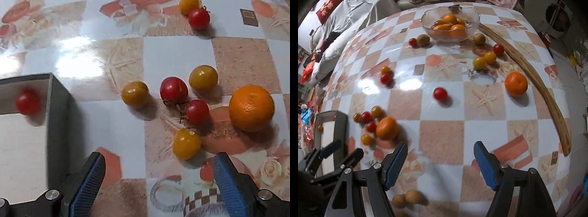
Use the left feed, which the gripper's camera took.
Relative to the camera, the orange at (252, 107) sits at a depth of 13.1cm.
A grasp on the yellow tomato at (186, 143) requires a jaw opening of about 2.2cm.
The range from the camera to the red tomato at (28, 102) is 14.2cm.
